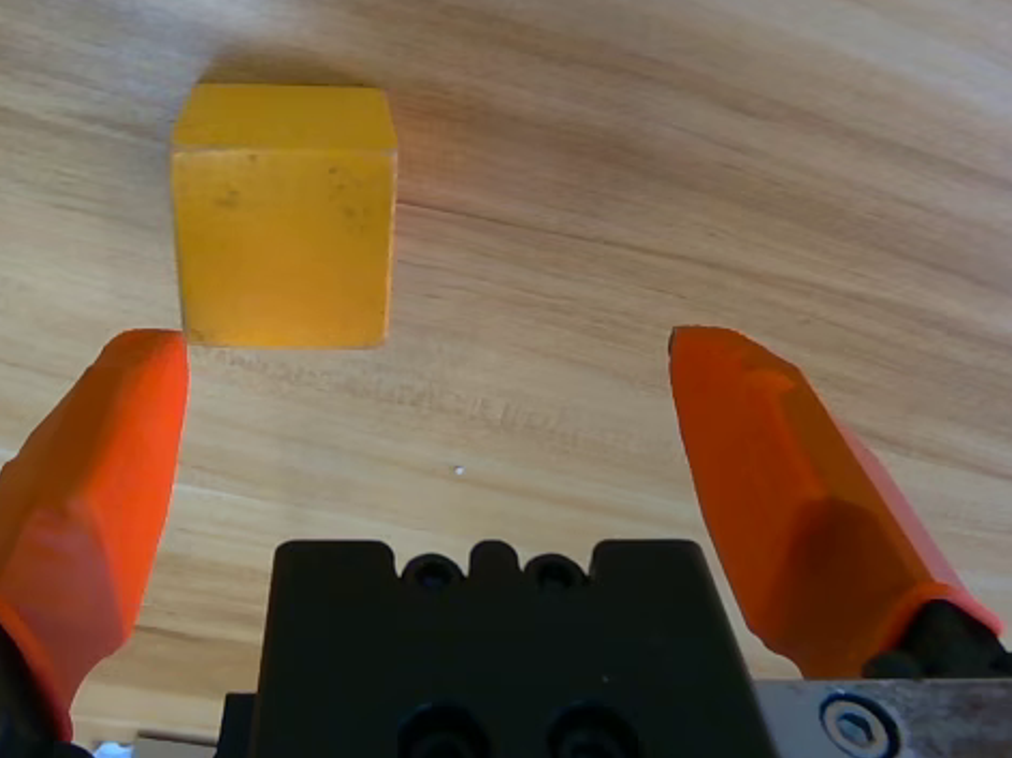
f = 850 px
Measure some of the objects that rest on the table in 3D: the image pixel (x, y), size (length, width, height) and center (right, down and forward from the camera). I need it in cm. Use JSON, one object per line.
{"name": "yellow wooden block", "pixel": [282, 196], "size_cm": [4.0, 3.8, 3.9], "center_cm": [-4.2, -3.5, 16.0]}

